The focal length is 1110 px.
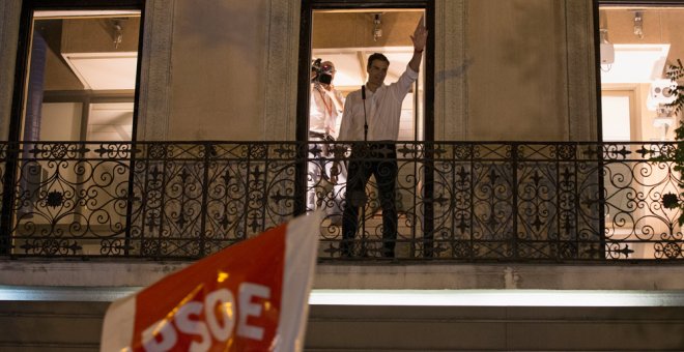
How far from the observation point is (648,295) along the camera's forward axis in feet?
33.5

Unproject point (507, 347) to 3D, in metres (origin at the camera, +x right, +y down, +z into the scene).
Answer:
(1.53, 1.59, 10.26)

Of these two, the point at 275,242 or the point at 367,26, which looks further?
the point at 367,26

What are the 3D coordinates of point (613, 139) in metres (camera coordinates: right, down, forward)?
(2.74, -0.37, 11.20)

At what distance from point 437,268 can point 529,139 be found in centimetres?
188

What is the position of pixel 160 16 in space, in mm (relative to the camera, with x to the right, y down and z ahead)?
(-1903, -1676, 11578)

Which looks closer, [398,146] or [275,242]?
[275,242]

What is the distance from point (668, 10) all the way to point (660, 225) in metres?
2.56

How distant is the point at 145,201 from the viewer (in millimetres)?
10516

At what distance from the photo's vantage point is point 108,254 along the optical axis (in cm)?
1041

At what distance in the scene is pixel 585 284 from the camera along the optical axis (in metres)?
9.91

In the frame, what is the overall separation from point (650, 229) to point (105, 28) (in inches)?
239

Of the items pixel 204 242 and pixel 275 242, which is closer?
pixel 275 242

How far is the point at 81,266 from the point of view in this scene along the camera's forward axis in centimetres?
1024

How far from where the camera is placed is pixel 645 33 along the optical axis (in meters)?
11.5

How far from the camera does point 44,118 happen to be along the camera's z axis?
38.8 feet

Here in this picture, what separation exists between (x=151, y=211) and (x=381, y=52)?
115 inches

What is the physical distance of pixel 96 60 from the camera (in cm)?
1184

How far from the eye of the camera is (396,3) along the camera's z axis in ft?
38.4

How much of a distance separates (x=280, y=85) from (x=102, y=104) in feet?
6.38

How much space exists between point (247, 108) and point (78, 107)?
1.88 metres
